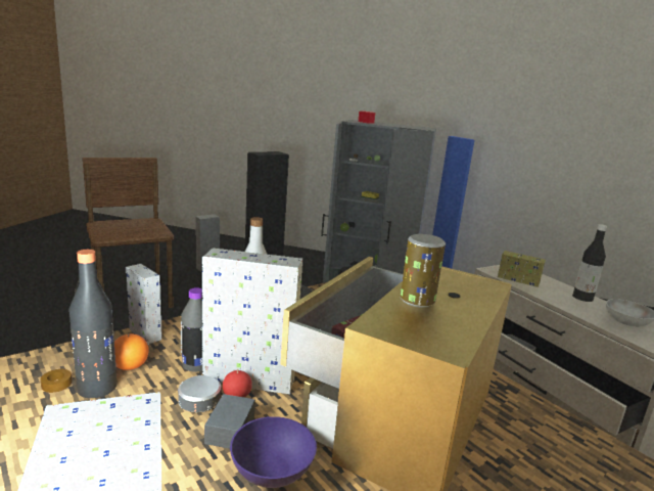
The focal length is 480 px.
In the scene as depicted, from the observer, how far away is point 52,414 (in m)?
0.91

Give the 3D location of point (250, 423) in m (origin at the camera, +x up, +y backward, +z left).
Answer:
(-0.321, -0.860, 0.137)

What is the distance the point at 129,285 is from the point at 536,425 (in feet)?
3.24

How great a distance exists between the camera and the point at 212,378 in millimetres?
1004

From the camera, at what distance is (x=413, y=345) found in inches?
29.07

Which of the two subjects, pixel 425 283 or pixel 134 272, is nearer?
pixel 425 283

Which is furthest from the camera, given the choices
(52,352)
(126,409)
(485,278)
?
(52,352)

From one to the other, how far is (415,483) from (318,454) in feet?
0.61

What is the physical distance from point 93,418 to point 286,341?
40.7 centimetres

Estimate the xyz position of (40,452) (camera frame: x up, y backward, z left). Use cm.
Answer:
(-35.6, -82.3, 49.3)

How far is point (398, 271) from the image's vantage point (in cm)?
295.2

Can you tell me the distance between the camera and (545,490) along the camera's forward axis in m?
0.83

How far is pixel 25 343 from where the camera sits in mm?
2440

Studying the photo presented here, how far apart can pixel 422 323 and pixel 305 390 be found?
0.813 ft

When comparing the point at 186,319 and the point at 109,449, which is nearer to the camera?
the point at 109,449

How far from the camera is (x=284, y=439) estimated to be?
2.865 feet

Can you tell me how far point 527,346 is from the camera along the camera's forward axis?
200.4cm
